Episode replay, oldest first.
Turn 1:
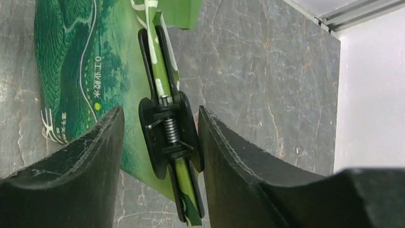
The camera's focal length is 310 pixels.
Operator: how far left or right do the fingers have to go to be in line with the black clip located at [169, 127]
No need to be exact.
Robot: 4 mm to the right
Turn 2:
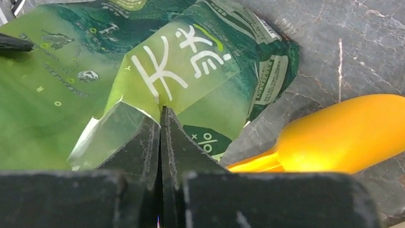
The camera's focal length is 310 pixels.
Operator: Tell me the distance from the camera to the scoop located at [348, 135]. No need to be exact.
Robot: 248 mm
